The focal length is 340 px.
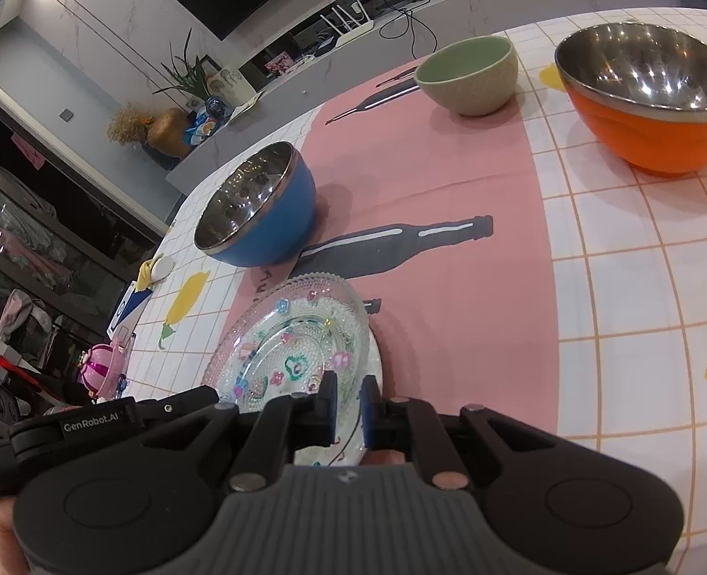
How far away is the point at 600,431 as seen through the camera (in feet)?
0.362

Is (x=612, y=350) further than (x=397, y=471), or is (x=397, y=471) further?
(x=612, y=350)

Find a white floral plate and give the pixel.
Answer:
(351,446)

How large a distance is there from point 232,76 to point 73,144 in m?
1.304

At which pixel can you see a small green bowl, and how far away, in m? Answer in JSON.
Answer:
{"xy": [468, 76], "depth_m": 0.215}

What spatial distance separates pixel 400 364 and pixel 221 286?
0.259 metres

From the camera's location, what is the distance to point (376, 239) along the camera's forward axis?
0.259 metres

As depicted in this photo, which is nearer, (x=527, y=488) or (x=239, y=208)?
(x=527, y=488)

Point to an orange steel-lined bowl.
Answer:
[646,101]

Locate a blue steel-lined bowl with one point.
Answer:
(259,207)

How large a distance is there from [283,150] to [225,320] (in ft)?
0.572

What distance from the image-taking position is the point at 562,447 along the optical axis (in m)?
0.060

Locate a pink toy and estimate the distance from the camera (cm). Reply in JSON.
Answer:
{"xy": [103, 368], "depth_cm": 42.1}

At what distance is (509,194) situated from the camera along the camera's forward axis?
20.6cm

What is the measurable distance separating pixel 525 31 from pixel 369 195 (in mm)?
324

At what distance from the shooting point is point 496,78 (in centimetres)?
21.6

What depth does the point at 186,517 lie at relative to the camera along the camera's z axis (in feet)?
0.135

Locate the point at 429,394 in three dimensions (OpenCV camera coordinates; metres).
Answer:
(0.040, 0.055, 0.170)

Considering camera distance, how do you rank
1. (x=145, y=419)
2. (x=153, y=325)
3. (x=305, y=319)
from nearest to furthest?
(x=145, y=419)
(x=305, y=319)
(x=153, y=325)

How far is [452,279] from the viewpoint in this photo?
20.0 centimetres

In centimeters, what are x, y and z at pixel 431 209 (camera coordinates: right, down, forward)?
(5.6, -5.7, 24.1)

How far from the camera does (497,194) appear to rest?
21.3cm
